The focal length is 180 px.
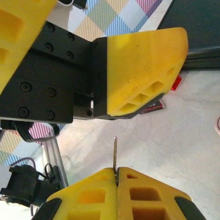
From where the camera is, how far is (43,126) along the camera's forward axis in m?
0.749

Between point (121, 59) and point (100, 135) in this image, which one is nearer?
point (121, 59)

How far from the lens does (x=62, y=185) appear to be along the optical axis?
50.3 centimetres

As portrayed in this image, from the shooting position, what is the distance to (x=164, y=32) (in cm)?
9.6

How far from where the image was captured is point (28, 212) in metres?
0.566

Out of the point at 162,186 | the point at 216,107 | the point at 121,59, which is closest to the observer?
the point at 162,186

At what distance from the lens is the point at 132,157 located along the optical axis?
382 mm

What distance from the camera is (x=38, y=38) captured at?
0.373 feet

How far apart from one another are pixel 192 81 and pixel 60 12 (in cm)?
30.9

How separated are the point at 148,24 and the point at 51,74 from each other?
0.614m

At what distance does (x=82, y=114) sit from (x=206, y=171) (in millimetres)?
226

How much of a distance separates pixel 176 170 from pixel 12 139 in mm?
650

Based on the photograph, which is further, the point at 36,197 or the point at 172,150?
the point at 36,197

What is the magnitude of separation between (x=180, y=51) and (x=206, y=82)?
0.977 ft

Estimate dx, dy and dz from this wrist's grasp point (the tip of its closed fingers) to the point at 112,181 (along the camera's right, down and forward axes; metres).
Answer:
(-0.003, -0.006, -0.018)

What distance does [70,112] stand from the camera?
0.406ft

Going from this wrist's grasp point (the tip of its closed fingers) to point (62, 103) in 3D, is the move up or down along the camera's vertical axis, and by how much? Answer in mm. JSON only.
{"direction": "up", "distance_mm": 40}

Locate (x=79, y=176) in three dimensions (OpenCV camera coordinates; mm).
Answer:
(-82, 177, 478)

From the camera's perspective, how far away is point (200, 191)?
259 mm

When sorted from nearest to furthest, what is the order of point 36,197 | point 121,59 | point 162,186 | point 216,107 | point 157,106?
1. point 162,186
2. point 121,59
3. point 216,107
4. point 157,106
5. point 36,197

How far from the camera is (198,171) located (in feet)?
0.899

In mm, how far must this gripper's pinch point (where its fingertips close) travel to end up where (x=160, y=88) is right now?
57

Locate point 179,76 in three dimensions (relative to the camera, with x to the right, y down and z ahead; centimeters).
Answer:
(15.8, -7.6, 40.2)

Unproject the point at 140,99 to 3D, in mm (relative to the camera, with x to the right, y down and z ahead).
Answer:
(20, -7, 115)

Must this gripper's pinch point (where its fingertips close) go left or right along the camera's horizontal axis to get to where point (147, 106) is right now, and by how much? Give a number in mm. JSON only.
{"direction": "right", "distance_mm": 22}

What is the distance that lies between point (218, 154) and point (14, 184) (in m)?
0.420

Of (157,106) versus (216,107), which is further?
(157,106)
